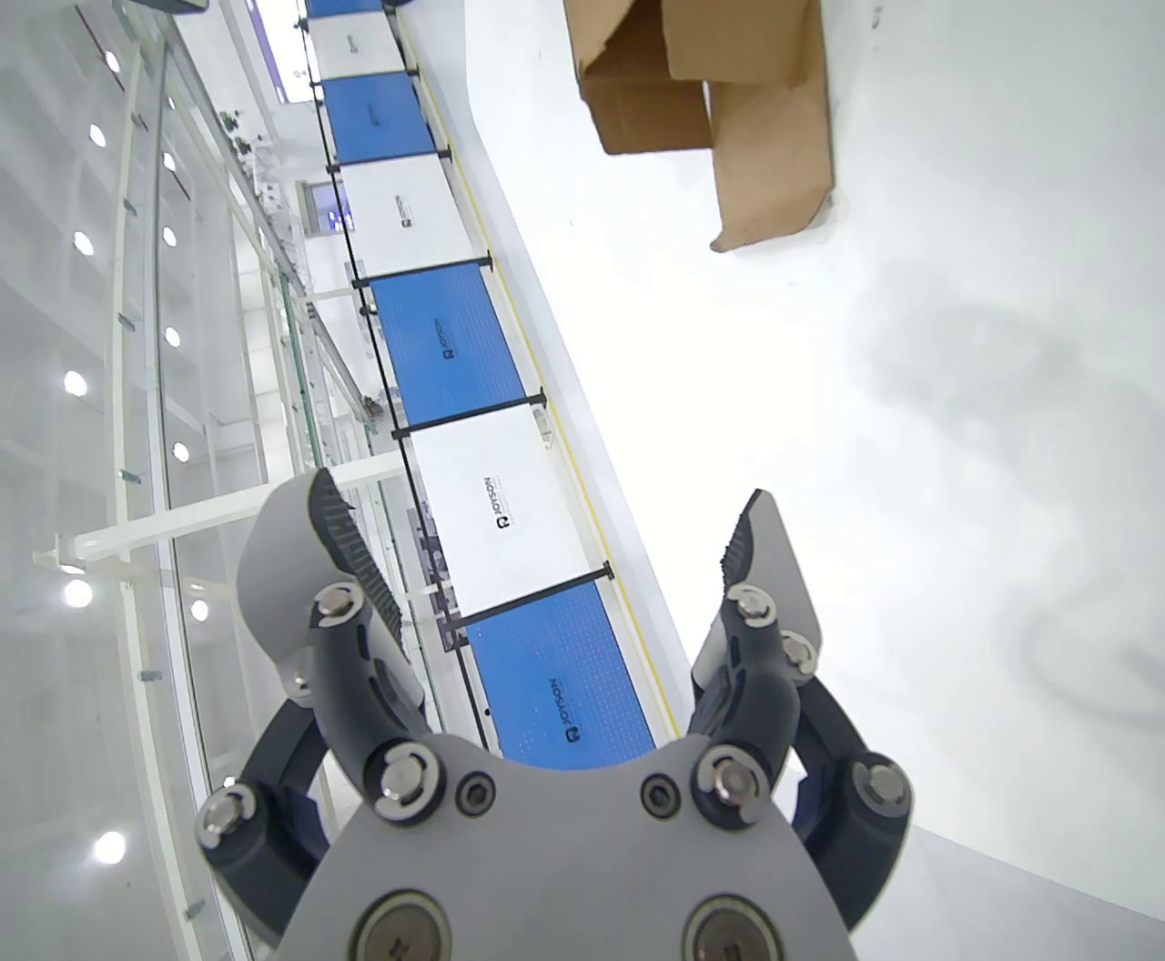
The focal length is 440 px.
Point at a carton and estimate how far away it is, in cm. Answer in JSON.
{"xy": [750, 111], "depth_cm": 21.2}
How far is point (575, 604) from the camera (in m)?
2.94
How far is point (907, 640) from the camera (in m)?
0.22
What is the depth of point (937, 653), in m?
0.20
